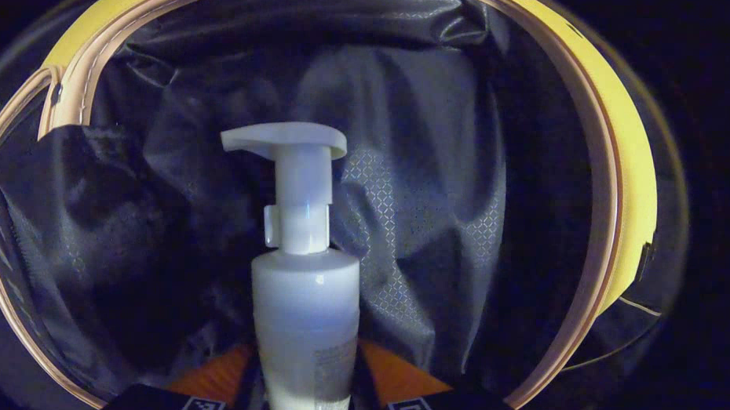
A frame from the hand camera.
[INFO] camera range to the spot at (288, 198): 8cm
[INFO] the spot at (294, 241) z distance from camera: 8cm
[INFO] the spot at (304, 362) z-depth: 7cm
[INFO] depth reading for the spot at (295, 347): 7cm
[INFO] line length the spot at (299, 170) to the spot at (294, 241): 3cm
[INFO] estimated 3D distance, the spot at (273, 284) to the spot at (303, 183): 4cm
